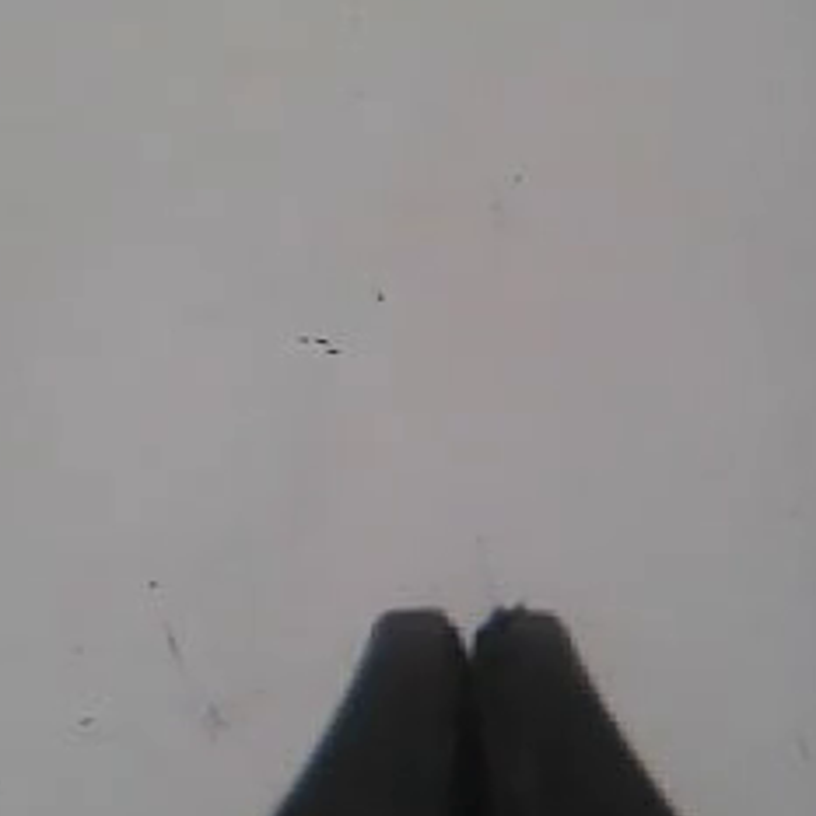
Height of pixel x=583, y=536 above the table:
0.0 cm
